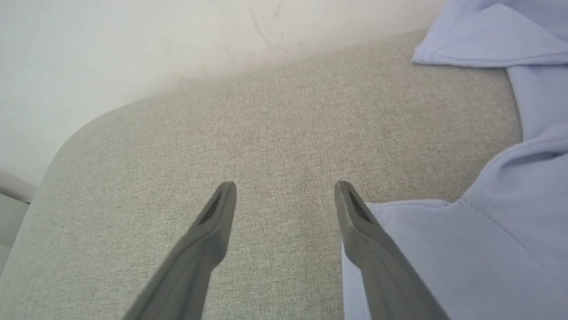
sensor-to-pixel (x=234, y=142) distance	222mm
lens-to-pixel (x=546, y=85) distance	173mm
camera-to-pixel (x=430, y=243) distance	138mm
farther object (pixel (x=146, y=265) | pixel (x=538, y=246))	Pixel (x=146, y=265)
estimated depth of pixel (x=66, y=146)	315mm
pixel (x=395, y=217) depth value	149mm
